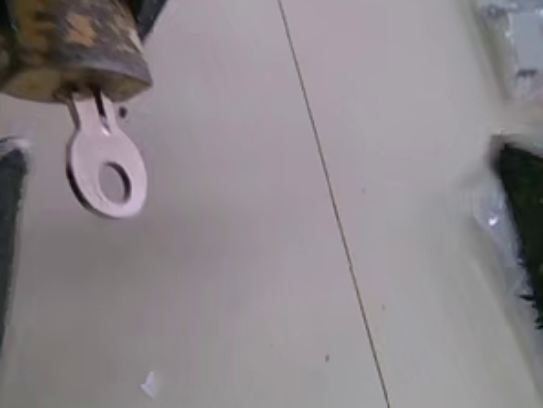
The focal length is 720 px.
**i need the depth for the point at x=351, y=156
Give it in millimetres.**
288

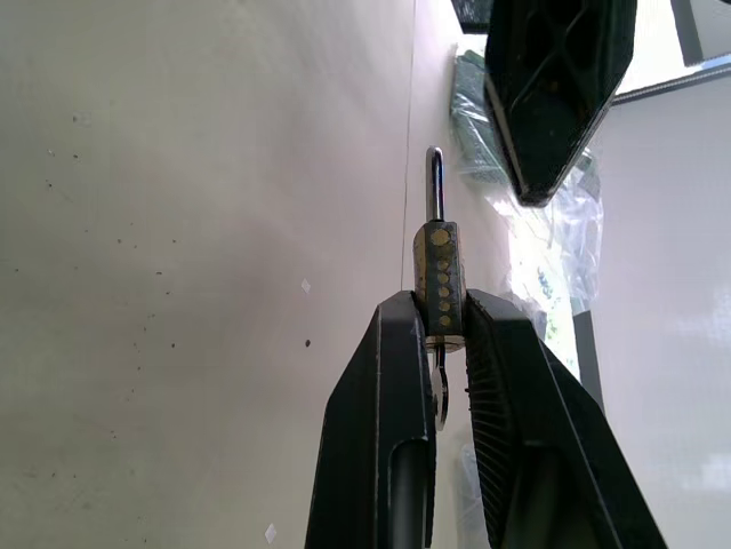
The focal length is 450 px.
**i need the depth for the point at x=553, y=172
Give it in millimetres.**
96

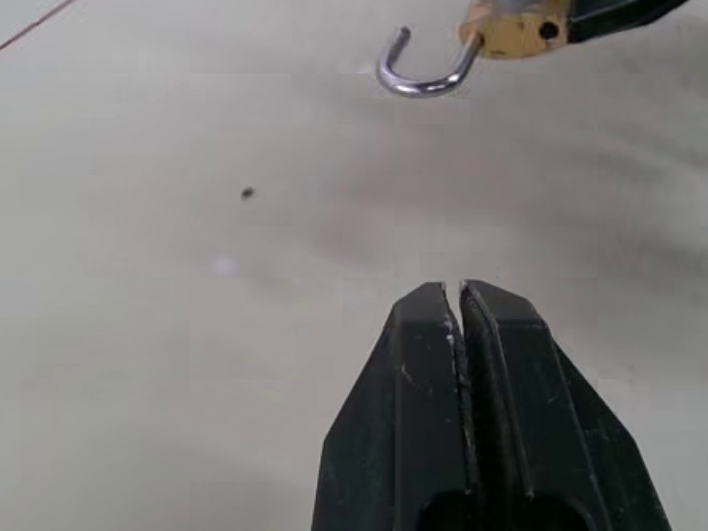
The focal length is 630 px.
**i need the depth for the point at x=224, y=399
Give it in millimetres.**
135

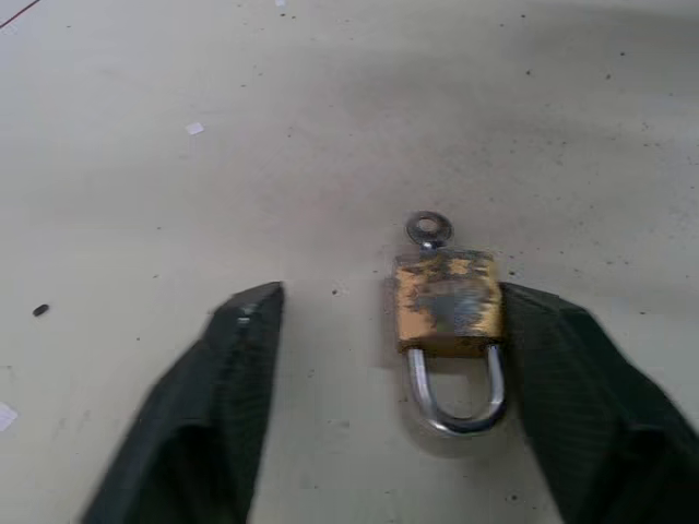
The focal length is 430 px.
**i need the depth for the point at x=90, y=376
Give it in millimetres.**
92

